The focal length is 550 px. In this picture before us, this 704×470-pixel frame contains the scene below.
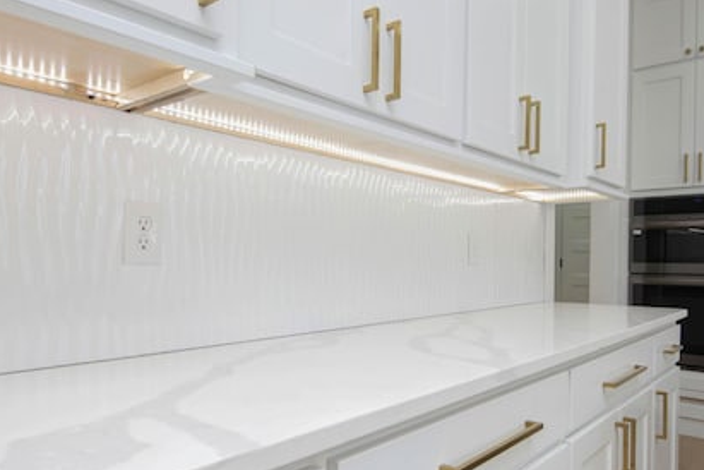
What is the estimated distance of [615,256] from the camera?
3303mm

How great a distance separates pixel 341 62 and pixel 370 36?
104mm

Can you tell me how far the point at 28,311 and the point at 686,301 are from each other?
3235mm

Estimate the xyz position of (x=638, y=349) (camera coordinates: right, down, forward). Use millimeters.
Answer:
(871, 346, 1572)

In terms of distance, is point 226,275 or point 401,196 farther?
point 401,196

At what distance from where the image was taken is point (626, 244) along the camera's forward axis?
3.29 meters

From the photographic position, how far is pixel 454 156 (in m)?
1.29

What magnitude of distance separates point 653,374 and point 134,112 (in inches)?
66.8

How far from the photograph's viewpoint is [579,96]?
1.80 metres

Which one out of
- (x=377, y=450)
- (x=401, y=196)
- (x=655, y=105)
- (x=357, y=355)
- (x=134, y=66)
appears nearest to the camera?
(x=377, y=450)

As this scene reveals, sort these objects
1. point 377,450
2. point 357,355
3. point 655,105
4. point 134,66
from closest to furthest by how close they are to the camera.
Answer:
1. point 377,450
2. point 134,66
3. point 357,355
4. point 655,105

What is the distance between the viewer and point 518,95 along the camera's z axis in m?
1.51

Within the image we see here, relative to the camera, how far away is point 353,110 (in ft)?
3.39

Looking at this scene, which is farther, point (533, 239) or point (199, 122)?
point (533, 239)

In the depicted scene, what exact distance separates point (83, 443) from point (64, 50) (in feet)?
1.67

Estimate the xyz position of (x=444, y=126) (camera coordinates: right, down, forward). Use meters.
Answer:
(0.21, -0.24, 1.23)

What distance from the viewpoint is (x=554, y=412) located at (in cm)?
109

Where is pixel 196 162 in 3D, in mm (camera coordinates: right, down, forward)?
(-294, -138, 1099)

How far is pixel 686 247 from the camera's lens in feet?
9.82

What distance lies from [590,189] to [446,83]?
2.93 ft

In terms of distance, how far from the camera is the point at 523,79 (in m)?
1.53

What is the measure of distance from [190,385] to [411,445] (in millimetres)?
320

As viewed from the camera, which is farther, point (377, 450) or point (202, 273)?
point (202, 273)
